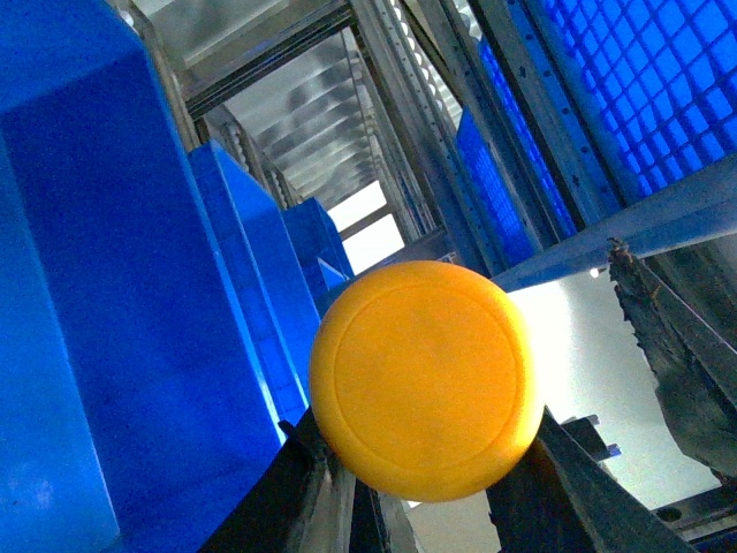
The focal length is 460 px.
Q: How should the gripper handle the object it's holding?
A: Keep a steady, gentle grip on it so that its smooth, rounded surface doesn't slip out.
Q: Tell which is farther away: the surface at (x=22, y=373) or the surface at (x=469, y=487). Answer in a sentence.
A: Of the surface at (x=22, y=373) and the surface at (x=469, y=487), the one with the larger depth is the surface at (x=22, y=373).
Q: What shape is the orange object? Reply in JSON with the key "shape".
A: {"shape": "round"}
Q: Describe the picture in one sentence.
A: A smooth, rounded orange object sits at the dark fingers of a gripper, with blue bins on the left and a metal frame with blue mesh at the upper right.
